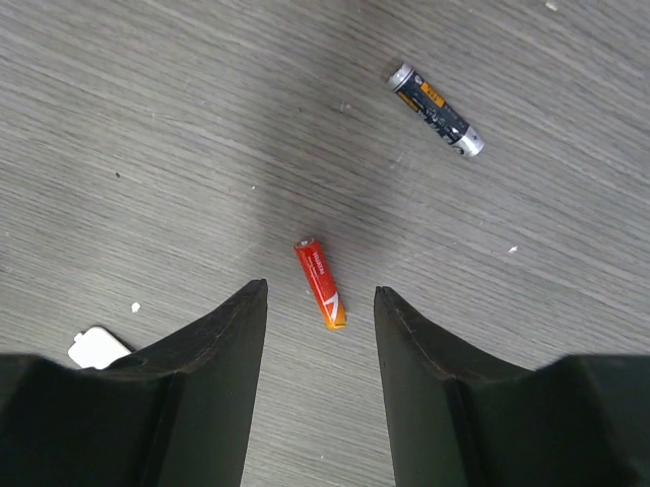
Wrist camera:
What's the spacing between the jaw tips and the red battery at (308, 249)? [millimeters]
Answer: 20 millimeters
